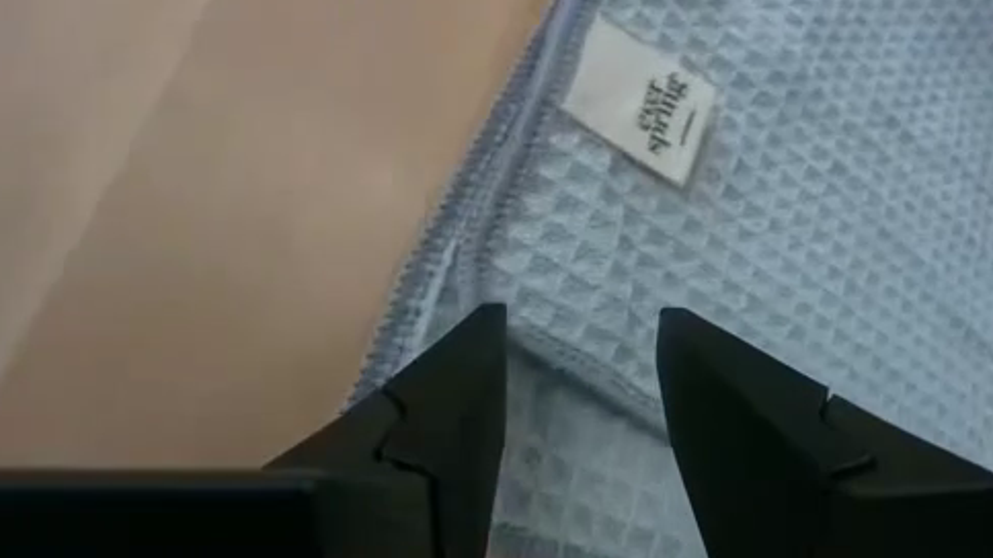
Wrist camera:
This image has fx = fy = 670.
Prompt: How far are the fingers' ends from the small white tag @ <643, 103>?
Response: 55 mm

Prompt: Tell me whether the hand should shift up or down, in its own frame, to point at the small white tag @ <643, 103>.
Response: up

